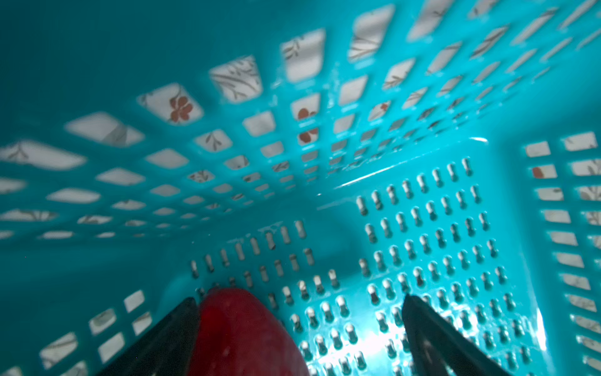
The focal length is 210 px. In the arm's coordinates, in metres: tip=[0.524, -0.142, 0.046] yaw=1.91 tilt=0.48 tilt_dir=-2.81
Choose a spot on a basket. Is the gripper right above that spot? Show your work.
Basket: at (335, 155)
Where the gripper would land: (298, 284)
Gap right in the picture ≈ 0.016 m
Gap up in the picture ≈ 0.064 m
Picture right, in the arm's axes = (cos(yaw), sin(yaw)) = (cos(1.91), sin(1.91)) = (-0.333, 0.943)
Picture up, in the arm's axes = (-sin(yaw), cos(yaw)) = (-0.943, -0.333)
Move = gap right * picture right + gap up * picture up = 0.016 * (-0.333, 0.943) + 0.064 * (-0.943, -0.333) = (-0.066, -0.006) m
New position = tip + move = (0.524, -0.142) + (-0.066, -0.006) = (0.458, -0.148) m
Length of the move = sqrt((-0.066)^2 + (-0.006)^2) = 0.066 m
Lined up (within 0.02 m)? 0.066 >= 0.02, so no
